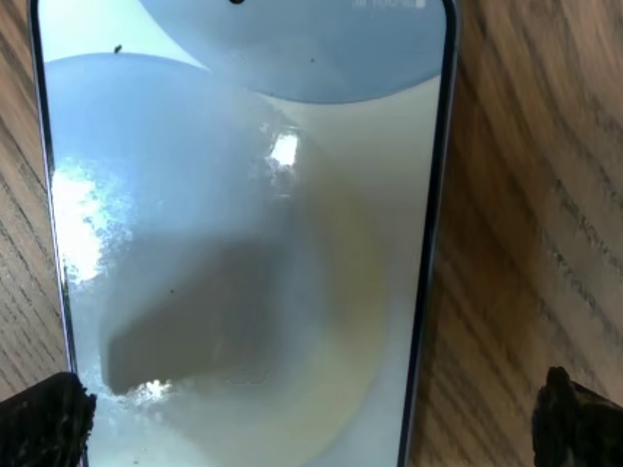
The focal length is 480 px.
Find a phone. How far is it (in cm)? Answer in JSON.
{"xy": [245, 89], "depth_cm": 8.4}
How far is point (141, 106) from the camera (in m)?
0.086
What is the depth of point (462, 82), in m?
0.090
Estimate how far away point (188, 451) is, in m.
0.106
